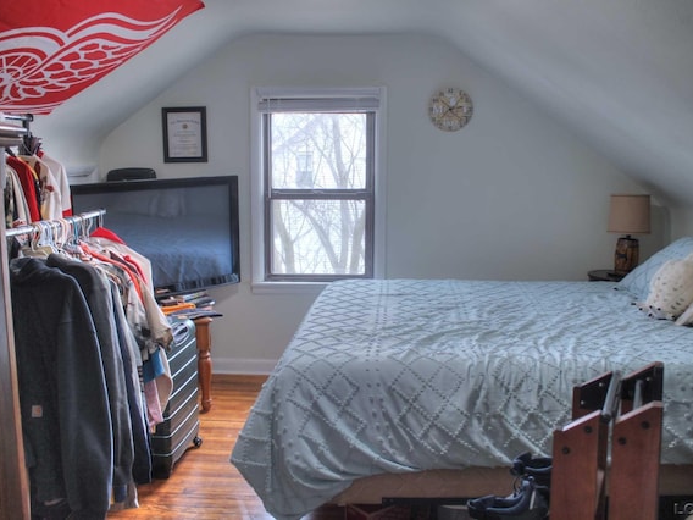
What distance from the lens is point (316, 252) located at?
14.5 feet

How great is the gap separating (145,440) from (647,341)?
1.83 meters

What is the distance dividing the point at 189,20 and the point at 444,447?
2296mm

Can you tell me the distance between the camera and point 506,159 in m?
4.17

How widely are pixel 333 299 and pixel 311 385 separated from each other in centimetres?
102

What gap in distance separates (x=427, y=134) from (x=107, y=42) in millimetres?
2128

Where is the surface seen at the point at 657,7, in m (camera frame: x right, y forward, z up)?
(0.86, 1.86, 0.70)

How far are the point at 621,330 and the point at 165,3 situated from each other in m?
2.20

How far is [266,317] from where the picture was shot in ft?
14.4

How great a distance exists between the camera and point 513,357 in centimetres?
229

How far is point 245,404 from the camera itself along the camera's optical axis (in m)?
3.85

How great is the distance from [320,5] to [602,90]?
4.61 ft

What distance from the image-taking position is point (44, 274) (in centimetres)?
192

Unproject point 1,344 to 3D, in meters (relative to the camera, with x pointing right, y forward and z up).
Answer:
(-0.50, 0.97, -0.12)

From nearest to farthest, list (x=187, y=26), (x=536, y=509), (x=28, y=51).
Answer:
(x=536, y=509) < (x=28, y=51) < (x=187, y=26)

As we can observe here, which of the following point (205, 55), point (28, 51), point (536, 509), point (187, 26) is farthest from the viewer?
point (205, 55)

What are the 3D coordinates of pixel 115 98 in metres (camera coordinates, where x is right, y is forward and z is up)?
(-1.27, 3.64, 0.89)

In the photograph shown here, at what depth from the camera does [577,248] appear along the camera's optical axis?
13.8 ft

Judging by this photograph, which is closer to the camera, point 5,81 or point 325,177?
point 5,81

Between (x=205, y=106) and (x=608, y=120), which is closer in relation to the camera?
(x=608, y=120)

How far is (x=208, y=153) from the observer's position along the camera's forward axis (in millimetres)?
4252

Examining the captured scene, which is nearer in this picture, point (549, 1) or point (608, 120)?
point (549, 1)

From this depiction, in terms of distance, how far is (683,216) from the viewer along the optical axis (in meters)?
3.88
